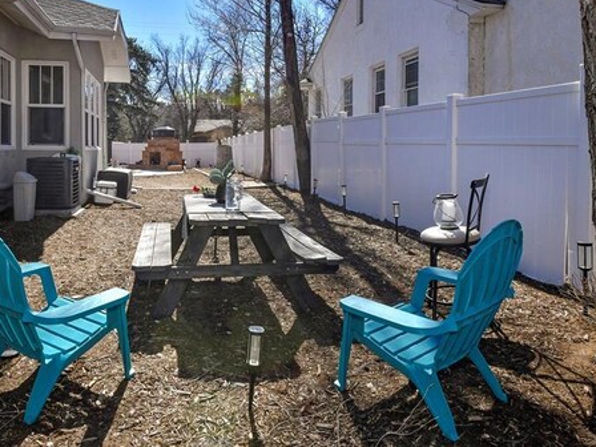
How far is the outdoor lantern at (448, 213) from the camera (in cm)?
388.7
